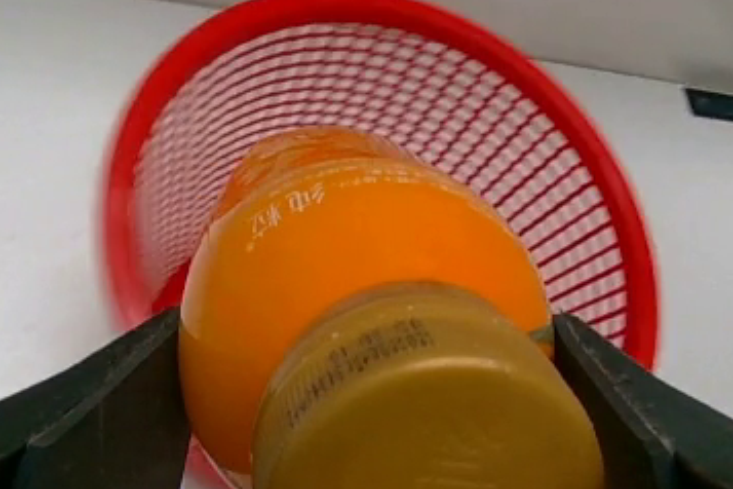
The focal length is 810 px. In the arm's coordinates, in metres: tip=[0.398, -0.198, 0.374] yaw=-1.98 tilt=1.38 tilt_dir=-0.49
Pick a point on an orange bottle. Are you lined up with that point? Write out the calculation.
Orange bottle: pixel (364, 264)
Spot straight below the gripper: (370, 330)
Error right in the picture ~ -0.015 m
Error up in the picture ~ -0.005 m (as if seen from straight overhead; perspective puts the point's pixel above the landing spot)
Picture right, in the arm's axes = (cos(yaw), sin(yaw)) = (cos(-1.98), sin(-1.98)) = (-0.398, -0.917)
Picture up, in the arm's axes = (-sin(yaw), cos(yaw)) = (0.917, -0.398)
Move = error right * picture right + error up * picture up = -0.015 * (-0.398, -0.917) + (-0.005) * (0.917, -0.398) = (0.001, 0.016) m
Target = tip + move = (0.398, -0.198) + (0.001, 0.016) = (0.399, -0.182) m
Distance to move = sqrt(0.001**2 + 0.016**2) = 0.016 m
Lined up (within 0.02 m)? 0.016 < 0.02, so yes
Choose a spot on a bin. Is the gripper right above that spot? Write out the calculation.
Bin: pixel (590, 179)
Spot straight below the gripper: (370, 330)
Error right in the picture ~ 0.197 m
Error up in the picture ~ 0.181 m
Picture right, in the arm's axes = (cos(yaw), sin(yaw)) = (cos(-1.98), sin(-1.98)) = (-0.398, -0.917)
Picture up, in the arm's axes = (-sin(yaw), cos(yaw)) = (0.917, -0.398)
Move = error right * picture right + error up * picture up = 0.197 * (-0.398, -0.917) + 0.181 * (0.917, -0.398) = (0.088, -0.253) m
Target = tip + move = (0.398, -0.198) + (0.088, -0.253) = (0.486, -0.451) m
Distance to move = sqrt(0.088**2 + (-0.253)**2) = 0.268 m
Lined up (within 0.02 m)? 0.268 >= 0.02, so no
